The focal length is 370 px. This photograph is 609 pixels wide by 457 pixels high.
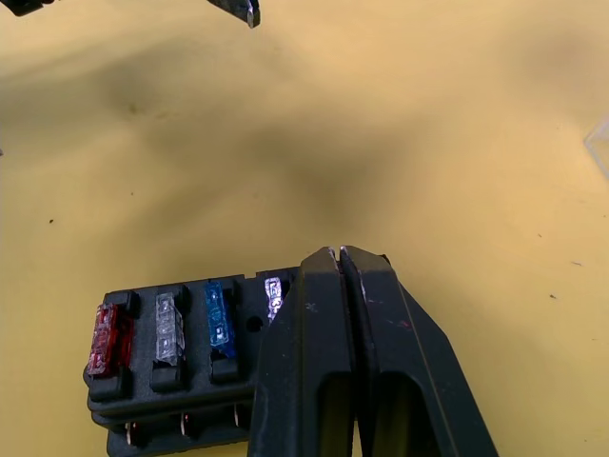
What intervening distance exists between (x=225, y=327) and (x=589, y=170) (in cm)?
18.6

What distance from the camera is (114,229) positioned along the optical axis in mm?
163

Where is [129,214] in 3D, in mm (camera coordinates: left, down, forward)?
(77, -4, 167)

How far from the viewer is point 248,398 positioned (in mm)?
95

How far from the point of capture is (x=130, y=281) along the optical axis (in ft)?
0.489

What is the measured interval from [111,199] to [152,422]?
108 millimetres

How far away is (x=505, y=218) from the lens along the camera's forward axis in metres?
0.163

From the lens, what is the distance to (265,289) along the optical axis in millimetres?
110

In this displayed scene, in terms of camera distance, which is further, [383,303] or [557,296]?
[557,296]

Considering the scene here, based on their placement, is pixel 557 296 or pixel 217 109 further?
pixel 217 109

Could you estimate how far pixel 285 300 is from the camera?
7.6 cm

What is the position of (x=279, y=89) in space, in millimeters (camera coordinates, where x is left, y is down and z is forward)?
(14, -78, 217)

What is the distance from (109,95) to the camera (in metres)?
0.215

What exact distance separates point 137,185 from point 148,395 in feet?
0.368

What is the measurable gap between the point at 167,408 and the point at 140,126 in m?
0.155

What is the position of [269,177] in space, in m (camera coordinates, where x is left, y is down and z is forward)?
(0.016, -0.022, 0.178)

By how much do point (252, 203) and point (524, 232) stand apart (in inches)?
4.68

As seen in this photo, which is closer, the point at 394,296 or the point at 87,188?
the point at 394,296

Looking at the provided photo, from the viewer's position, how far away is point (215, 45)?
0.799ft

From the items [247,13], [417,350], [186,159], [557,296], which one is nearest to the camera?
[417,350]

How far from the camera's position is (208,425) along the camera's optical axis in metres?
0.107

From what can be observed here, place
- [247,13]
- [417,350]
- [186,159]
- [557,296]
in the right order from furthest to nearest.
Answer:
[186,159] > [557,296] > [247,13] > [417,350]

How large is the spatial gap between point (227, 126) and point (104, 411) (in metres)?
0.147
